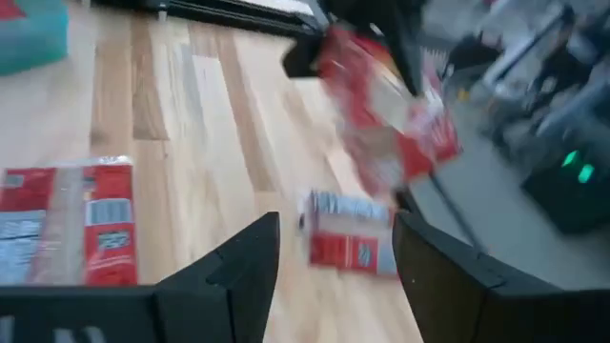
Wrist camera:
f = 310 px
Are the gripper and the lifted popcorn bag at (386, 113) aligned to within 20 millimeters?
No.
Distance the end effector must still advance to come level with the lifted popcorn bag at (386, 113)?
The forward offset of the lifted popcorn bag at (386, 113) from the gripper's fingertips along the tool axis is 14.9 centimeters.
